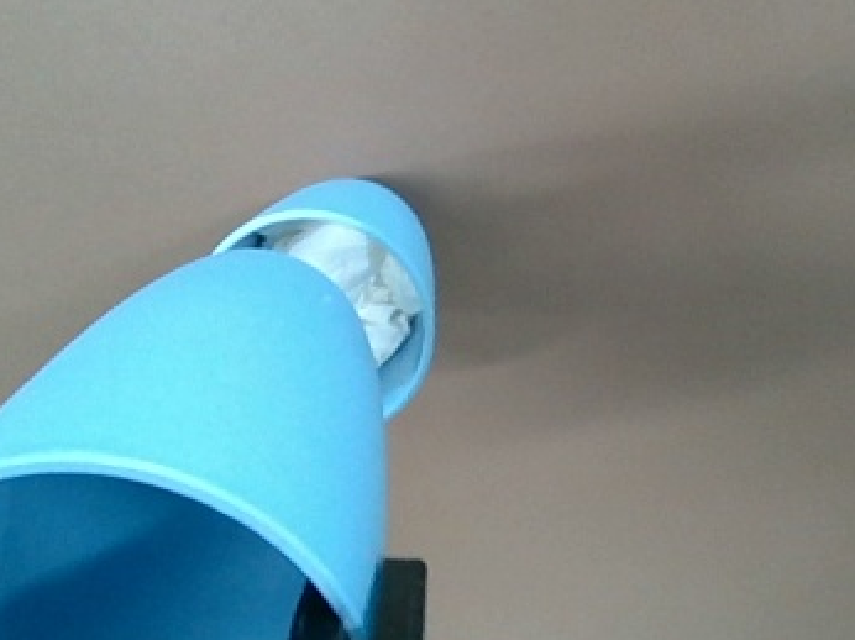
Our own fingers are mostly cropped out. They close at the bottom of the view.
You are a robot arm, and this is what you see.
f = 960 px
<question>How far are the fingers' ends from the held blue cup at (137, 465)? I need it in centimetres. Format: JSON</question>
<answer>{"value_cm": 6.0}</answer>
